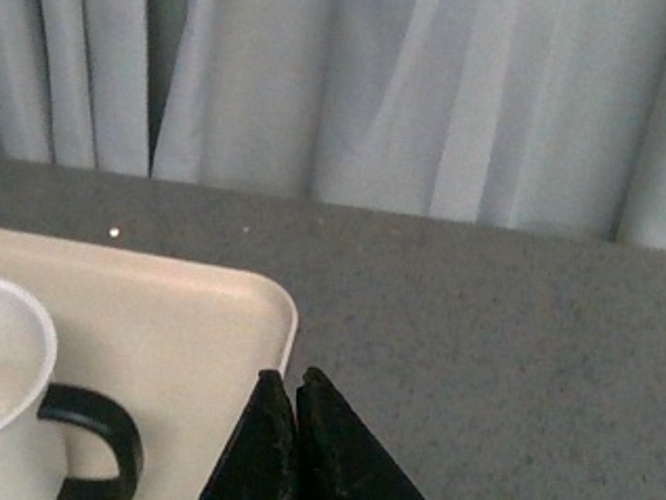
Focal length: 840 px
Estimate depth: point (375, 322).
Looking through the camera, point (375, 322) is about 461mm away.
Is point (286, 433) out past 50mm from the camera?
Yes.
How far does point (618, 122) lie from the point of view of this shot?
As far as I can tell, point (618, 122) is 507mm from the camera.
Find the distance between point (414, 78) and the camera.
Point (414, 78) sits 471mm from the camera.
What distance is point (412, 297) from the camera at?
Point (412, 297) is at a depth of 482mm.
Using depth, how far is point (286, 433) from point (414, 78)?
The distance of point (286, 433) from point (414, 78) is about 405mm.
